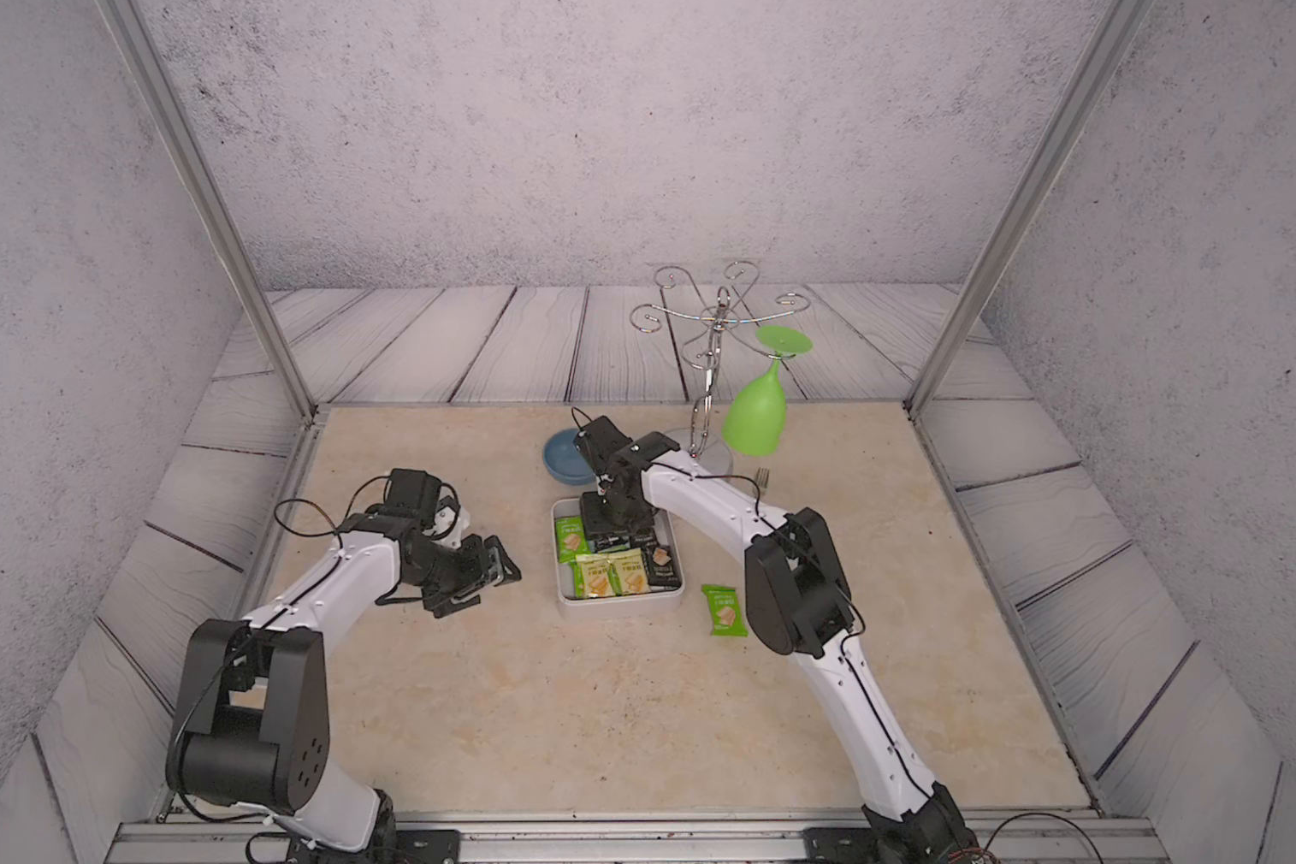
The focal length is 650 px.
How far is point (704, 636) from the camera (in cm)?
93.6
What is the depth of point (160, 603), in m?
0.845
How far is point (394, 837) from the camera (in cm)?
69.4
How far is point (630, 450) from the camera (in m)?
0.796
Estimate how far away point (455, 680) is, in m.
0.894
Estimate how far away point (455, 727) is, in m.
0.863
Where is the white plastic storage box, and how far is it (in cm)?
(667, 603), 95.5 cm
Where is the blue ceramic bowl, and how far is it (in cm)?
(565, 458), 113.6 cm
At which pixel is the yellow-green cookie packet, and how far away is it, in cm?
(598, 581), 95.9 cm
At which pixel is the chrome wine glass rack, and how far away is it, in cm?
(713, 319), 90.5 cm
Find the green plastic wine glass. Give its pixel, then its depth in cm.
(754, 426), 90.5 cm
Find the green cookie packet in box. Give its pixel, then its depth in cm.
(571, 534), 101.2 cm
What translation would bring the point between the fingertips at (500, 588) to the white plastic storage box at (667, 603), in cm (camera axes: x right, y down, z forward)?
23.9, 3.4, 6.1
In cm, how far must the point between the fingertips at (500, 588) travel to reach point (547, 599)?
10.4
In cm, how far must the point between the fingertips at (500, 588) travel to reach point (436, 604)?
10.8
